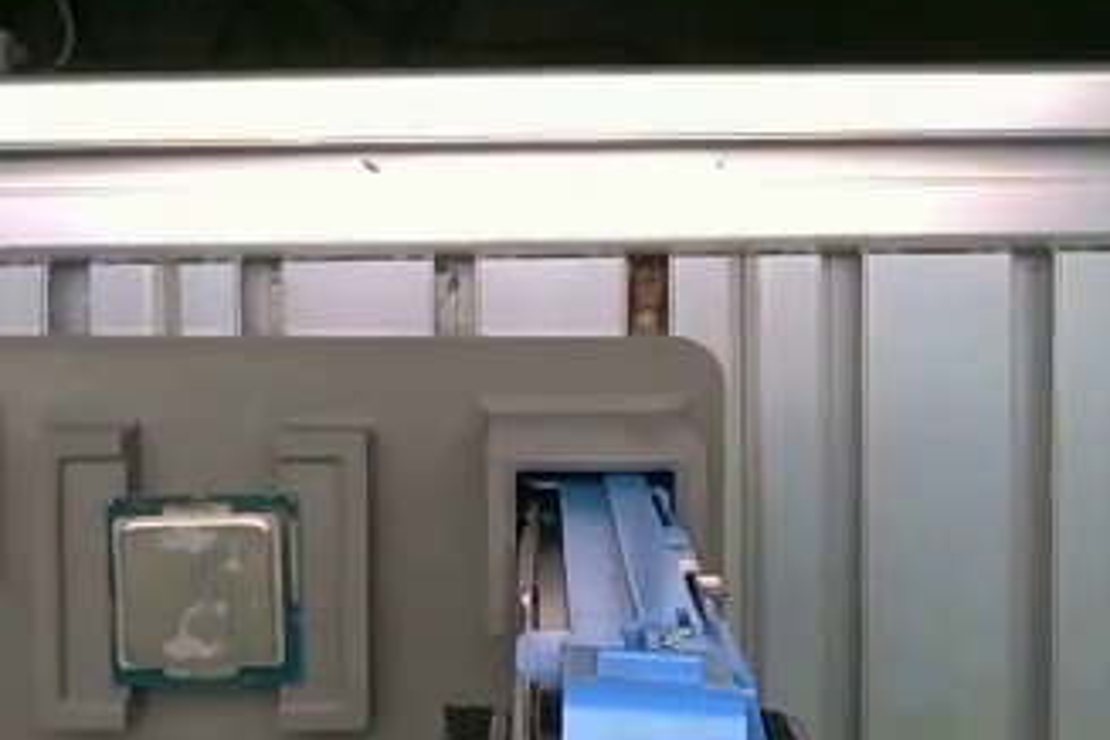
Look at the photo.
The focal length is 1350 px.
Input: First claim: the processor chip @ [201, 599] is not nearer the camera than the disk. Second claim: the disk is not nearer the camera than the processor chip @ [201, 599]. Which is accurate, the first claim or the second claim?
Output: the first claim
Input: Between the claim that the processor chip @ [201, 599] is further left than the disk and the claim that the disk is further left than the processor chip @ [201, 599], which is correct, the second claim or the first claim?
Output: the first claim
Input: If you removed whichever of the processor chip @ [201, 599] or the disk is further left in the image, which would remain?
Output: the disk
